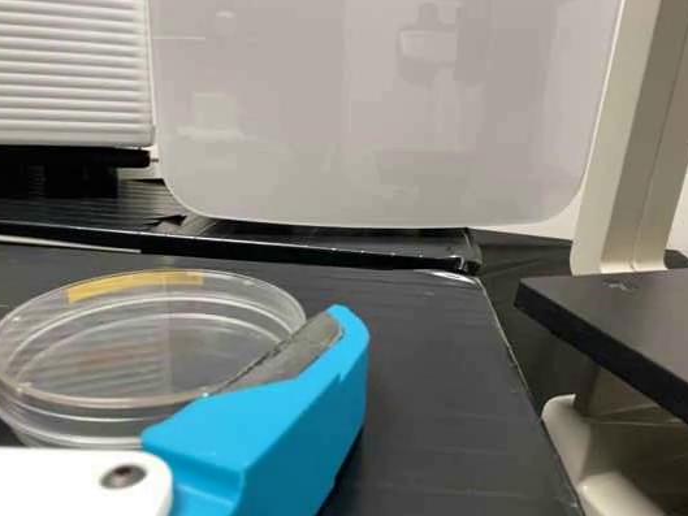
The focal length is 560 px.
Question: Camera-to-point (x=379, y=248) range in centimeters?
Answer: 37.5 cm

Question: Camera-to-point (x=38, y=31) range in centimeters?
Answer: 40.4 cm

Question: Camera-to-point (x=217, y=53) range in centimeters?
Answer: 34.5 cm

Question: Camera-to-point (x=1, y=105) range in centimeters?
Answer: 41.0 cm

